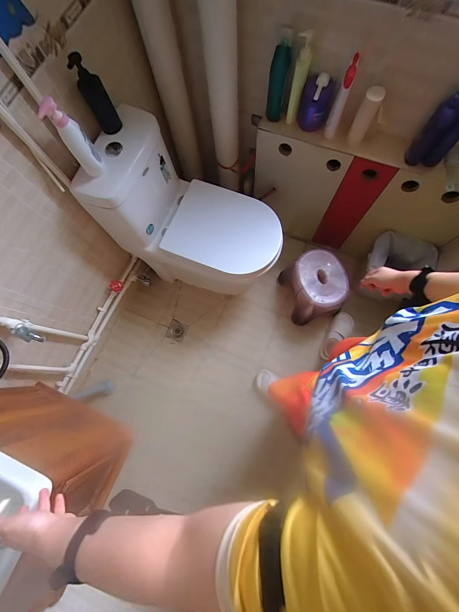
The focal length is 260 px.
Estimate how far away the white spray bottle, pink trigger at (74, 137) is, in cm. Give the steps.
Endpoints: (41, 101), (102, 172)
Actual size ≈ 23.8 cm
Apparent size = √((102 - 41)² + (172 - 101)²) = 94 px
Distance from the camera = focal length · actual size / apparent size = 260 · 23.8 / 94 = 65.8 cm
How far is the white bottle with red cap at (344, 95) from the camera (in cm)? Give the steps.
Endpoints: (357, 51), (327, 139)
Actual size ≈ 27.8 cm
Apparent size = √((357 - 327)² + (139 - 51)²) = 93 px
Distance from the camera = focal length · actual size / apparent size = 260 · 27.8 / 93 = 77.7 cm
